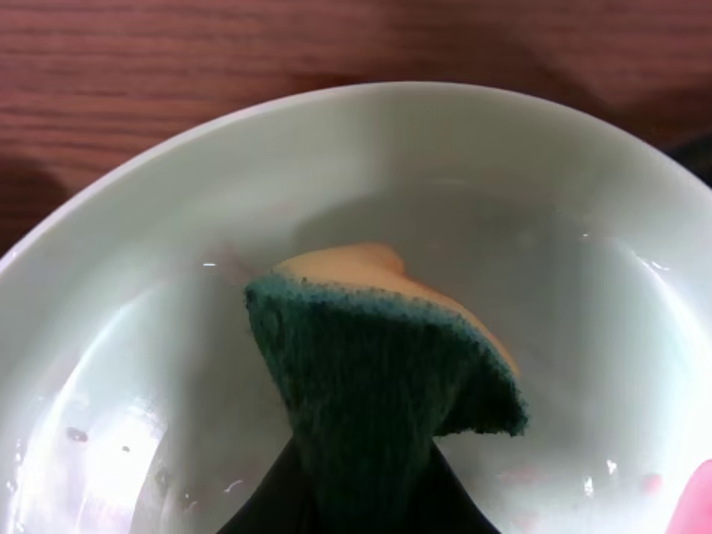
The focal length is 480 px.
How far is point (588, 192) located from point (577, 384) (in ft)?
0.149

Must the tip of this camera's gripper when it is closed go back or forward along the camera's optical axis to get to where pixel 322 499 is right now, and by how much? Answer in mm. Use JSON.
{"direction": "back", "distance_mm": 31}

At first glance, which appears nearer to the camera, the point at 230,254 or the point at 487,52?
the point at 230,254

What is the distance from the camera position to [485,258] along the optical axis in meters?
0.117

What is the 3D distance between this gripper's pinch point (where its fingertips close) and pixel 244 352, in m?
0.037

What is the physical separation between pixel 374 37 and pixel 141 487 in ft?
0.436

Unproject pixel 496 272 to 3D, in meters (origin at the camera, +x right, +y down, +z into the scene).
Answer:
(0.034, 0.001, 0.117)

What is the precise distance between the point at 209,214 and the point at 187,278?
0.054 feet

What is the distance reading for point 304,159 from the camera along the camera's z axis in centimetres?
11.2

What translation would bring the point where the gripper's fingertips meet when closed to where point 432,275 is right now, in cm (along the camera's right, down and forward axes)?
(1.9, -3.2, 2.3)

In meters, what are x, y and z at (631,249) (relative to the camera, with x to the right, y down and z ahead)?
(0.063, -0.004, 0.109)

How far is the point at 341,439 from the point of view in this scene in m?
0.063

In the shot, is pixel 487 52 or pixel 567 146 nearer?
pixel 567 146

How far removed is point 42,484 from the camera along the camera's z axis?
0.112m

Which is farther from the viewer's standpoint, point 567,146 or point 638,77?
point 638,77

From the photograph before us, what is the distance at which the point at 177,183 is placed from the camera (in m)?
0.112

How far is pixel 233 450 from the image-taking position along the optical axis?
0.115 meters

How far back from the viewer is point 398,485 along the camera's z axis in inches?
2.60

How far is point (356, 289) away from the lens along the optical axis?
0.064 m

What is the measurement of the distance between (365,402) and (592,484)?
78 mm

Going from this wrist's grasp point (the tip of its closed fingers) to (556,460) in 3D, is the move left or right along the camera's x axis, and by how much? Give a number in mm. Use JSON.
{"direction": "right", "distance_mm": 47}

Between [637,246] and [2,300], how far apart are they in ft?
0.477

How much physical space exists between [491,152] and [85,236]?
9.5cm

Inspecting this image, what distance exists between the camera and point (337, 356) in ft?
0.206

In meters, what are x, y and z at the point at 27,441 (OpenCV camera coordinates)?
(-0.077, 0.041, 0.113)
